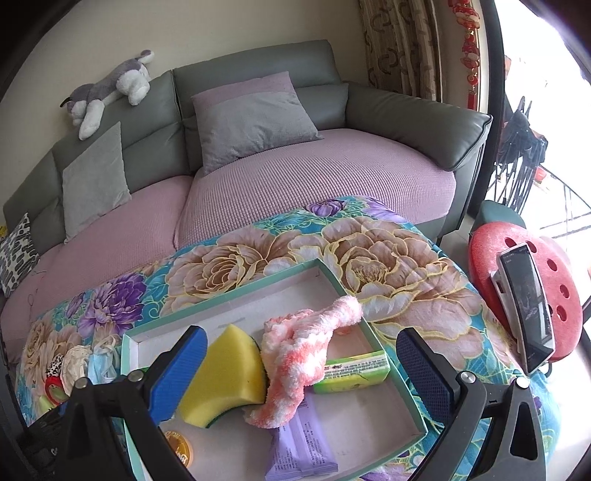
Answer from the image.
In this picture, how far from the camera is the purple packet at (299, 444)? 14.1 centimeters
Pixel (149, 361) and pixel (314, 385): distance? 21.9 centimeters
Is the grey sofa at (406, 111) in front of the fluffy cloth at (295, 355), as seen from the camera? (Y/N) N
